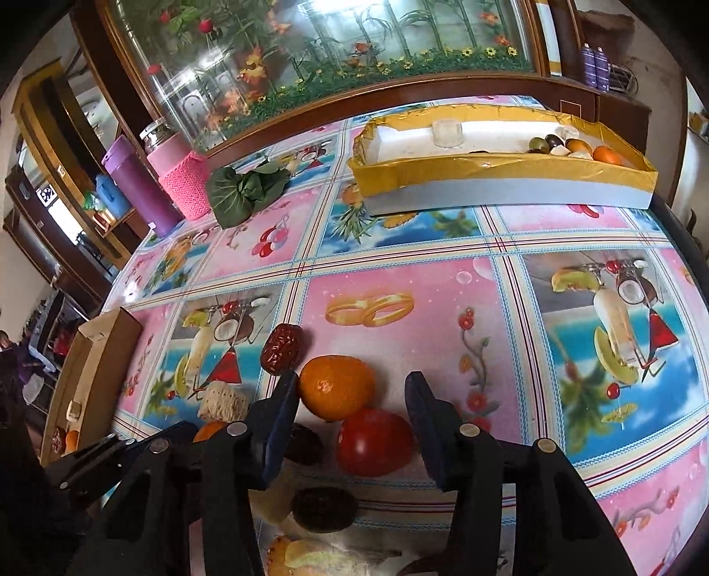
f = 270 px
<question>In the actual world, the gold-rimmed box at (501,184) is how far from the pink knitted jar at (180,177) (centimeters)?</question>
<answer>They're about 41.6 centimeters apart.</answer>
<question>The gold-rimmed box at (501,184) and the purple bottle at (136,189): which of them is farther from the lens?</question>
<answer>The purple bottle.</answer>
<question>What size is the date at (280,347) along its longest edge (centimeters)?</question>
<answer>3.2 centimeters.</answer>
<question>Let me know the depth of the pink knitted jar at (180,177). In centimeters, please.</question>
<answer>About 32.1 centimeters.</answer>
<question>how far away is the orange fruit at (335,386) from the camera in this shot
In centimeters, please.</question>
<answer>Roughly 10.9 centimeters.</answer>
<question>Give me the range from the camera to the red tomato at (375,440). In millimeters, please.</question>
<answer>Roughly 96 millimeters.</answer>
